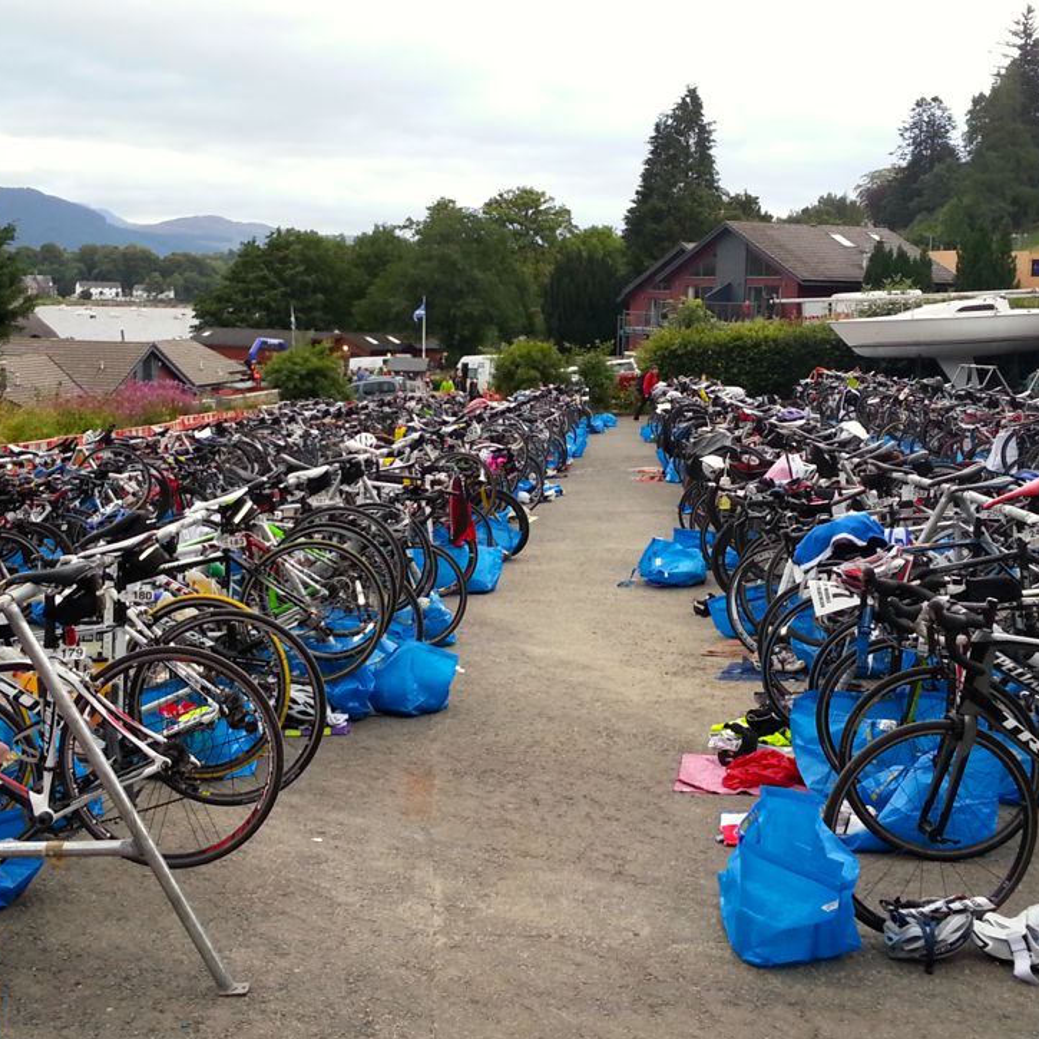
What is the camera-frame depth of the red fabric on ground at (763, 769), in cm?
492.6
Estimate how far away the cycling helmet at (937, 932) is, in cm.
356.1
